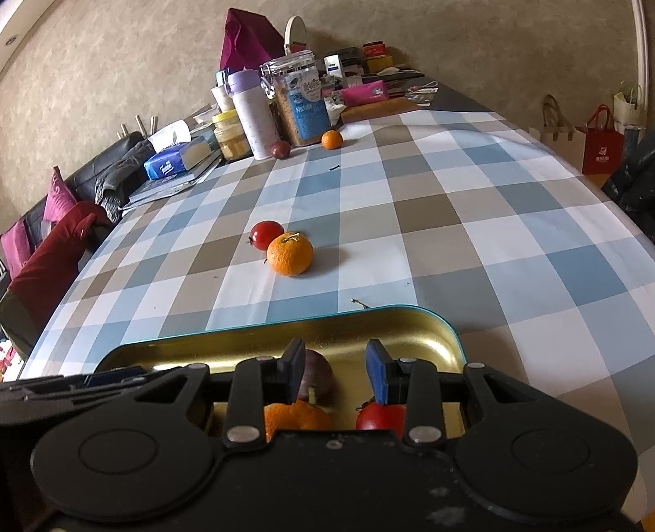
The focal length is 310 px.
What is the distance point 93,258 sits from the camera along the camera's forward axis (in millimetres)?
515

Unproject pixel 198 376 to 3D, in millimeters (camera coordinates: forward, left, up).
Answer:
(80, 38, -32)

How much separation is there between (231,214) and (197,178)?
280 millimetres

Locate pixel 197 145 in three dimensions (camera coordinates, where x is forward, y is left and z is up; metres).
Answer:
(0.666, 0.318, 0.292)

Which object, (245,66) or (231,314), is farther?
(245,66)

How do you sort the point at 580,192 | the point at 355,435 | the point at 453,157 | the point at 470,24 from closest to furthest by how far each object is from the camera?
the point at 355,435, the point at 580,192, the point at 453,157, the point at 470,24

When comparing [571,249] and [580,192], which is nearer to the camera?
[571,249]

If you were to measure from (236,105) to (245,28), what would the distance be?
0.551m

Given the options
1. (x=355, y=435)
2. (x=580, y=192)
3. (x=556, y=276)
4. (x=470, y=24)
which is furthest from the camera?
(x=470, y=24)

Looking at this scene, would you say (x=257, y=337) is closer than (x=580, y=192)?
Yes

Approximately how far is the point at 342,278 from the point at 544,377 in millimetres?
184

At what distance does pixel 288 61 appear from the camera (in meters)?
0.471

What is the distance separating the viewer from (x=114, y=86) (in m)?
1.392

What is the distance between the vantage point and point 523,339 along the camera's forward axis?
179mm

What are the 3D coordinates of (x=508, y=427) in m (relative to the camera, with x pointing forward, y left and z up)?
(0.051, -0.038, -0.034)

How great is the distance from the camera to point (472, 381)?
7.6 cm

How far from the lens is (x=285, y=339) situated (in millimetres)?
213

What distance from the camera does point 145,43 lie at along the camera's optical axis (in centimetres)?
124.0

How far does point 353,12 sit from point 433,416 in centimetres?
173.3

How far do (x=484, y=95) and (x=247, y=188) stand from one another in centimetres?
157.7

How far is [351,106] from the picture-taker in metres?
0.698

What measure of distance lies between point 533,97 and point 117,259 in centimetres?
205.3

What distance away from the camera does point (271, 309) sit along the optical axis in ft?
0.880
